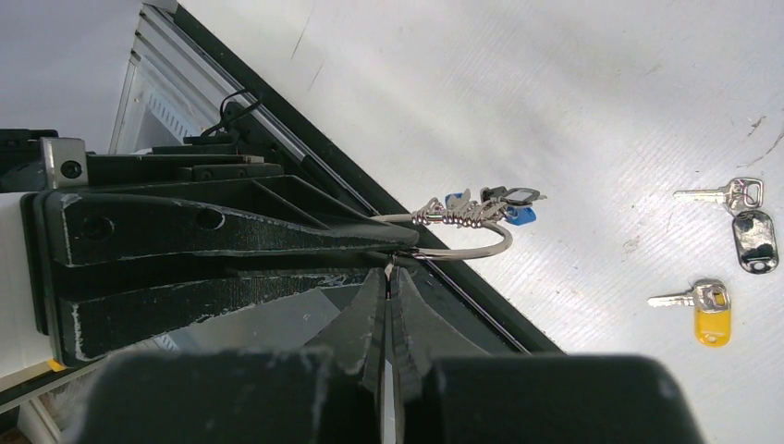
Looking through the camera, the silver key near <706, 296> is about 12in away.
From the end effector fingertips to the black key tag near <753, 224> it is 12in.
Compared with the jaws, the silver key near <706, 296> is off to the right.
